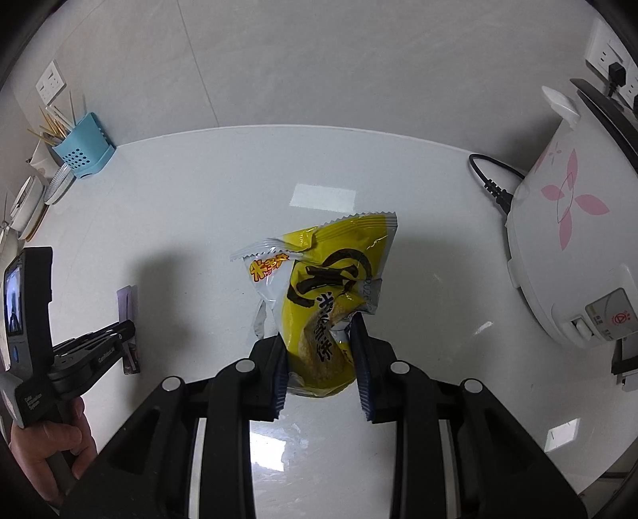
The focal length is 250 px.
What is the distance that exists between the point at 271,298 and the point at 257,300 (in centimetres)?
12.5

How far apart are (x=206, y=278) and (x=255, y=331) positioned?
8.1cm

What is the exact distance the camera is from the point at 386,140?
30.7cm

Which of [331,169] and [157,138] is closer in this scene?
[331,169]

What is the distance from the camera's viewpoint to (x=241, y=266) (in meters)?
0.235

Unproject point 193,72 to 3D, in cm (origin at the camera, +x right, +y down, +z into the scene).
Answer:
(-19.2, -27.4, 24.3)

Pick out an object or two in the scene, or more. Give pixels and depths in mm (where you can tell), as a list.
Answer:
- counter [199, 208]: 271 mm
- yellow snack bag [330, 279]: 99 mm
- white rice cooker [570, 255]
- black cord [503, 198]
- blue utensil holder [81, 153]
- purple wrapper [127, 303]: 220 mm

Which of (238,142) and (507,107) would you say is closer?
(507,107)

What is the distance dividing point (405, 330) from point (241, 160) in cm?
28.8

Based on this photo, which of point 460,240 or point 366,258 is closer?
point 366,258

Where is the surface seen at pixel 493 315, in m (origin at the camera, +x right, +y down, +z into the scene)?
(0.169, 0.056, 0.202)

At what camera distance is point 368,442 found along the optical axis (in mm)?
163

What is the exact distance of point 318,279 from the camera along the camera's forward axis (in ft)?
0.323

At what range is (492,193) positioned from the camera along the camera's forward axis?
0.784 feet

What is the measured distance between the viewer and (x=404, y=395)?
6.2 centimetres

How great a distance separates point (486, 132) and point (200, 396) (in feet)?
1.308

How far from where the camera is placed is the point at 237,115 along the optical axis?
1.052ft

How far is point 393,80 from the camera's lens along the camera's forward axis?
23.3 centimetres
